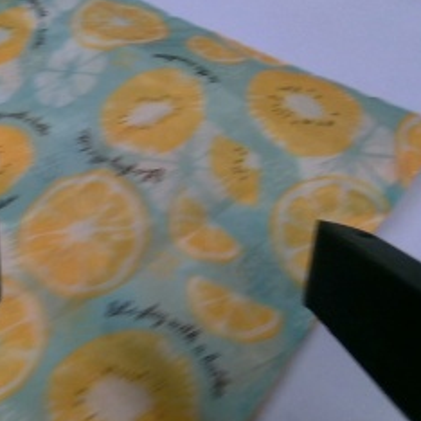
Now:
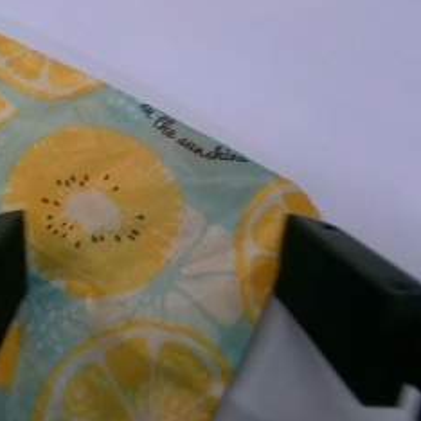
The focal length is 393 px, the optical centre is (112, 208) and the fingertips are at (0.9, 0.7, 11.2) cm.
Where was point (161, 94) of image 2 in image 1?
[331, 71]
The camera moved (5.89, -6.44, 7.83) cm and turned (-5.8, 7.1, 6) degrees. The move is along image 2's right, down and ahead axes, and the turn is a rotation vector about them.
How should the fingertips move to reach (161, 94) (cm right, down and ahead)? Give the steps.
Match in image 1: (331, 71)
Lens distortion: small
With the camera's turn undone = (331, 71) rotated by (5.8, -7.1, -6) degrees = (262, 14)
Parallax in x = 262 - 161 = 101 px
Pixels from centre = 262 - 112 = 150 px
Depth = (focal length · move right - pixels from centre · move ahead) / parallax = (393 · 5.89 - 150 · 7.83) / 101 = (2314.77 - 1174.5) / 101 = 1140.27 / 101 = 11.3 cm
Right of the camera = (x - centre x) · depth / focal length = (161 - 112) · 11.3 / 393 = 1.4 cm
Down from the camera = (y - centre y) · depth / focal length = (94 - 208) · 11.3 / 393 = -3.3 cm
Offset = (right, down, depth) - fingertips = (1.4, -3.3, 11.3) - (0.9, 0.7, 11.2) = (0.5, -4.0, 0.1) cm
Is that point where the fingertips would close? no
